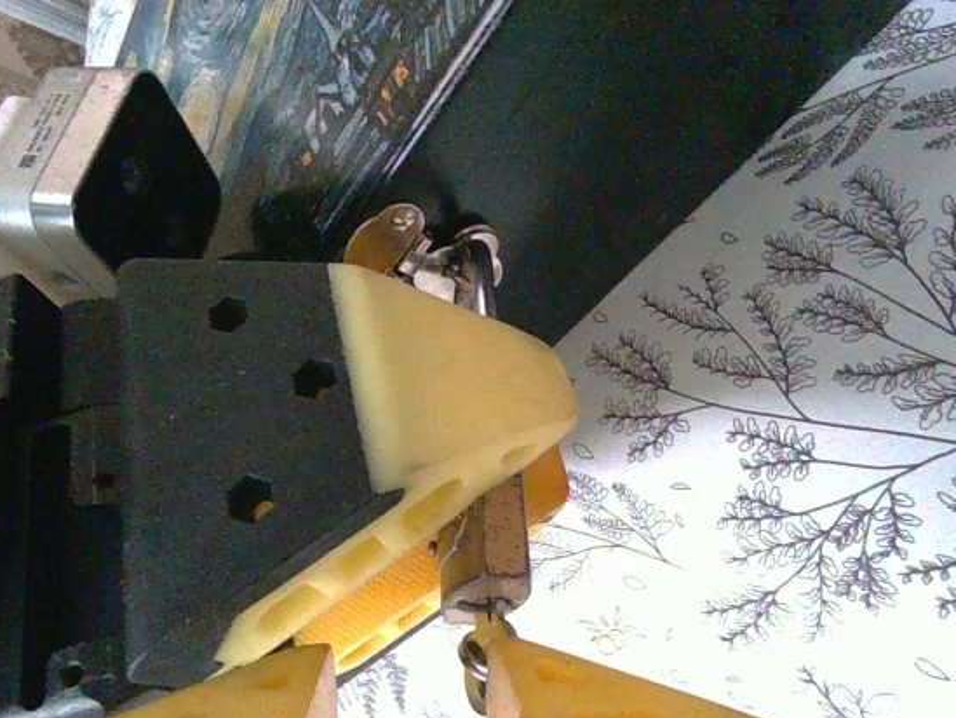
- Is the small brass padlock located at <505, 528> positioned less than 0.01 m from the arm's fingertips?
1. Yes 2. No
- 2
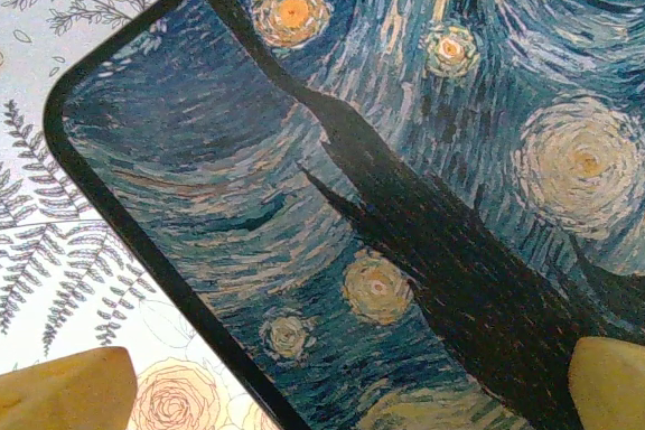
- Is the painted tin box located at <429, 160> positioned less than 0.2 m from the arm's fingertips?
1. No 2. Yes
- 2
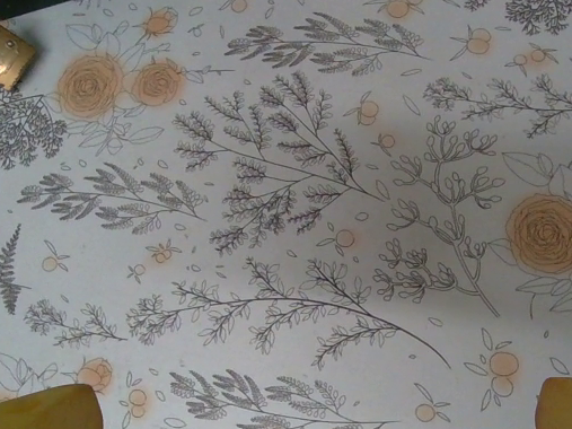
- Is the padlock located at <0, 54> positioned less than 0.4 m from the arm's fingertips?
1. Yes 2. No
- 1
